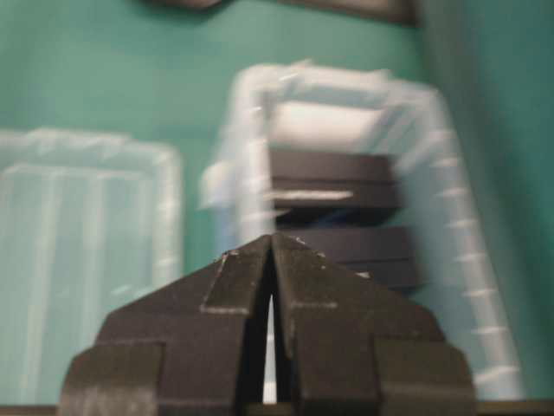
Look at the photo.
Operator: Need depth of the point at (539, 365) from the camera.
Robot: I'd say 0.57 meters.
Operator: Need depth of the point at (416, 82) from the camera.
Robot: I'd say 0.76 meters.
Operator: Need depth of the blurred box located at (433, 173) from the camera.
Robot: I'd say 0.49 meters.
Operator: Need depth of the lid located at (86, 217) from the camera.
Robot: I'd say 0.54 meters.
